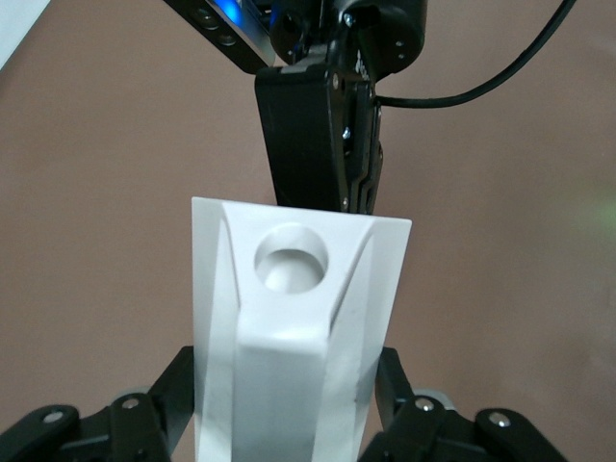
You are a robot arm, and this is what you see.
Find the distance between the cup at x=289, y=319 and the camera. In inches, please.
It's about 4.1 in away.

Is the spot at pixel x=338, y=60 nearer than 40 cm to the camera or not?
yes

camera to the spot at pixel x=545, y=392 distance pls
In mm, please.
Looks like 535 mm.

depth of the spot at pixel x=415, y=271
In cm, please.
Maybe 54.5 cm.

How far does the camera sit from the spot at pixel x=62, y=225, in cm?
It's 51.4 cm away.

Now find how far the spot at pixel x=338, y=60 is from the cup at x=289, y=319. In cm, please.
About 12.0 cm apart.

